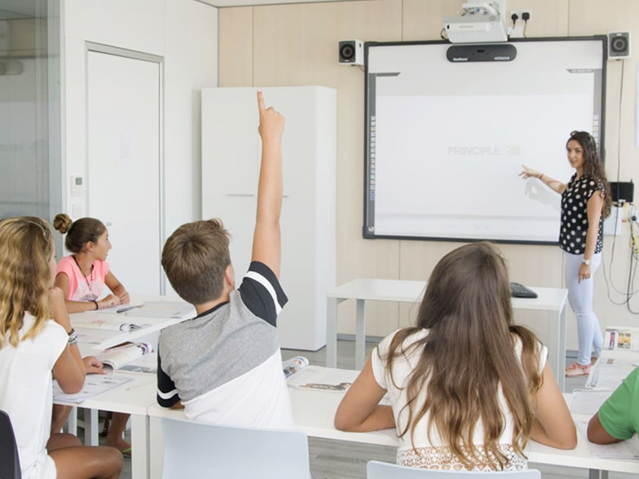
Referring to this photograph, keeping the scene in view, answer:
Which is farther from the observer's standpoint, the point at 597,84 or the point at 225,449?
the point at 597,84

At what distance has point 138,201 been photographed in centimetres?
568

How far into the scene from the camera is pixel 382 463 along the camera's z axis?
5.63 feet

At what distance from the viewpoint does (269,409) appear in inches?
80.6

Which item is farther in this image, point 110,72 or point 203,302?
point 110,72

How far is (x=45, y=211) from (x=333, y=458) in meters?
2.27

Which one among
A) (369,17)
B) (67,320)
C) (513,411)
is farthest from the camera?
(369,17)

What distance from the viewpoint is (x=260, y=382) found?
2.04 m

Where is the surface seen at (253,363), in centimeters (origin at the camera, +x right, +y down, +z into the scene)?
(-16, 30, 202)

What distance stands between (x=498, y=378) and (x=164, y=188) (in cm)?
450

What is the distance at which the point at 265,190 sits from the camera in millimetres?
2200

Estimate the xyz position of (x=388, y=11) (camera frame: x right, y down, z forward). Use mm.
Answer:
(524, -1718, 6206)

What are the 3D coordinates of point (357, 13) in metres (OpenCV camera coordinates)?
(0.29, -1.73, 6.29)

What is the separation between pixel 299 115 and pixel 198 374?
4193 millimetres

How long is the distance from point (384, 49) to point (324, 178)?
108cm

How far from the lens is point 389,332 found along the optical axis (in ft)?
20.9

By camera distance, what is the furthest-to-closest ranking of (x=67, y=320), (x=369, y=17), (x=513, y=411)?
(x=369, y=17)
(x=67, y=320)
(x=513, y=411)

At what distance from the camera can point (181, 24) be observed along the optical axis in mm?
6133

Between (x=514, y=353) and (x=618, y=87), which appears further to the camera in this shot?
(x=618, y=87)

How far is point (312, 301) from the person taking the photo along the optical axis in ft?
20.1

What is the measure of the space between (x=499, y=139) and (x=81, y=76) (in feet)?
9.68

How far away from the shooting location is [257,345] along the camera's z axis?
6.67 ft

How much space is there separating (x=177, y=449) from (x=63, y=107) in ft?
11.0
